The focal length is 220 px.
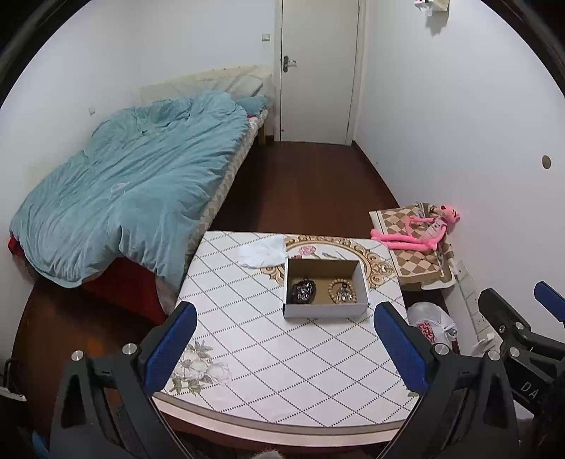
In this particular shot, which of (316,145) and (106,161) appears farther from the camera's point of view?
(316,145)

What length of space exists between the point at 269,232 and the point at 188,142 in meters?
0.696

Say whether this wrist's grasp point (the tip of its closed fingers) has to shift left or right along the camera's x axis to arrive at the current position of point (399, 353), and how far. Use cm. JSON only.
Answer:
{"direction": "right", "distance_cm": 5.4}

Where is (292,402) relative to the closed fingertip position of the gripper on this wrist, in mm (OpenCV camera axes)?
(17, 277, 201)

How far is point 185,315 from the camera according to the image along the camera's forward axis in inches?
3.92

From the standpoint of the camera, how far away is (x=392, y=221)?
1039mm

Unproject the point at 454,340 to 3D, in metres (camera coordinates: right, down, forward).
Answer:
(0.743, 0.436, 0.644)

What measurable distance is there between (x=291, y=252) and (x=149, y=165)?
0.721 m

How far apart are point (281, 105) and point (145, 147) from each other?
1617mm

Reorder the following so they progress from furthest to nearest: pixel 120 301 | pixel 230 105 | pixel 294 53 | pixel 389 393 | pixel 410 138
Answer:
pixel 294 53
pixel 230 105
pixel 410 138
pixel 120 301
pixel 389 393

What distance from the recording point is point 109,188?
0.672m

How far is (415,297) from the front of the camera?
941mm

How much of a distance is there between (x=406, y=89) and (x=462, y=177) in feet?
2.685

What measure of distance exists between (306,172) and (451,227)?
1.304 metres

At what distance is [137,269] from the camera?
1.685 ft

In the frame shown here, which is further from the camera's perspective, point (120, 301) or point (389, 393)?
point (120, 301)

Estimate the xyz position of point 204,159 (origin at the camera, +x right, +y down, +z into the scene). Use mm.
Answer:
(-308, -315, 763)

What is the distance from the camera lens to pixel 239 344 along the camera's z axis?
0.417 m

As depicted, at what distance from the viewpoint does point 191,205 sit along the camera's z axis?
603 mm

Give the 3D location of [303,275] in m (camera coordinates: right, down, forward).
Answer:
(0.050, 0.090, 0.539)

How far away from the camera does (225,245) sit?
24.20 inches

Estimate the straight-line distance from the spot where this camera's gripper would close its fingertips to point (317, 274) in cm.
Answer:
41.7

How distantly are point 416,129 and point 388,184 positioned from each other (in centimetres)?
56.7

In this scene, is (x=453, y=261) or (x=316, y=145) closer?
(x=453, y=261)

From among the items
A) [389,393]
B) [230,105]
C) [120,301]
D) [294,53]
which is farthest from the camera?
[294,53]

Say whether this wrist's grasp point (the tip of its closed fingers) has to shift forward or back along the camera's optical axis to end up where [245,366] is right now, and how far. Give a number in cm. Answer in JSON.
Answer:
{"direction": "forward", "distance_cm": 25.2}

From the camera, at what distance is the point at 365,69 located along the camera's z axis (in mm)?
1641
